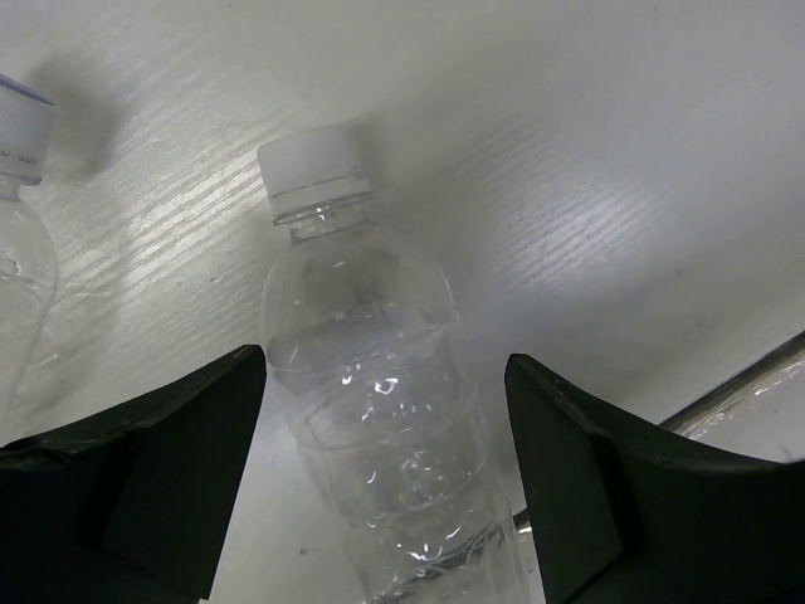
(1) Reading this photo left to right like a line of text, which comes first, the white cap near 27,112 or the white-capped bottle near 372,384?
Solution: the white cap
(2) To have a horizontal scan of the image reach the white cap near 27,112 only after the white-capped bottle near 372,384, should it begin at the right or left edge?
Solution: right
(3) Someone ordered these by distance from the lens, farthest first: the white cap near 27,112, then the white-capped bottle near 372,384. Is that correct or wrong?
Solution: wrong
